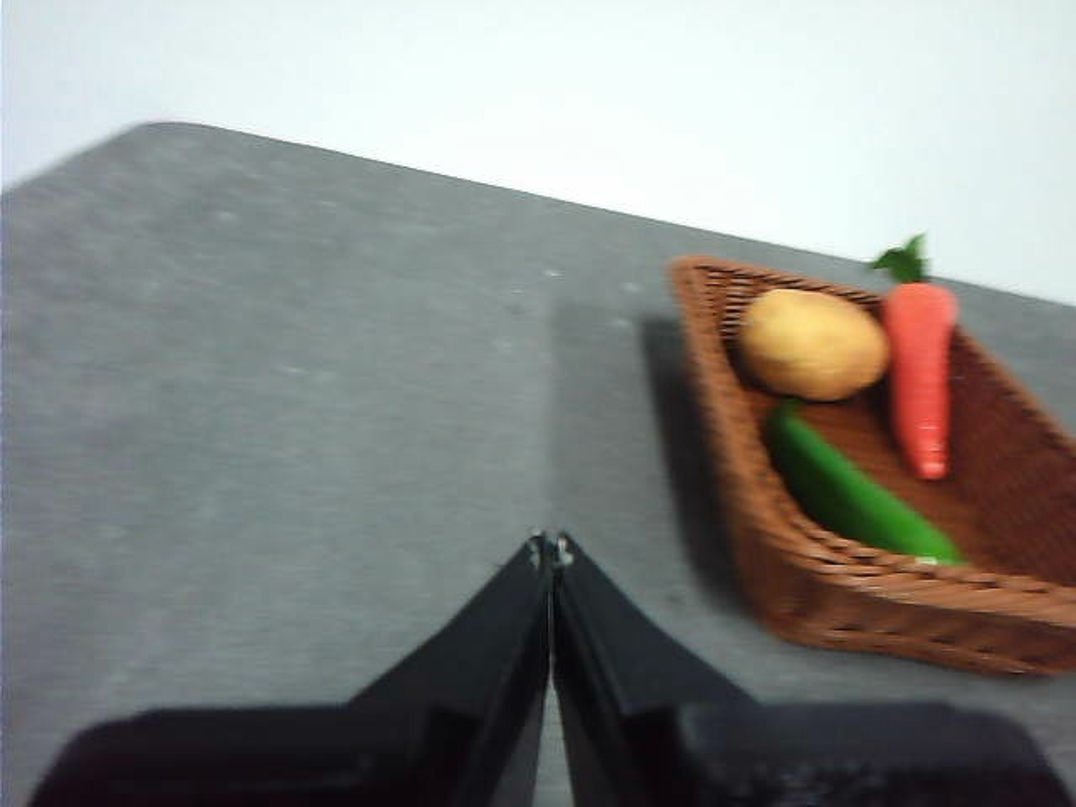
<question>Before I go further, how long is the tan potato, in centimeters?</question>
<answer>9</answer>
<question>Which is at a greater distance from the camera, the pepper or the orange carrot?</question>
<answer>orange carrot</answer>
<question>Please determine how far apart the pepper seen at (856, 496) and the orange carrot seen at (920, 374) are. Answer in centimeters.</question>
<answer>14</answer>
<question>need width of the tan potato
Answer in centimeters.</question>
<answer>6</answer>
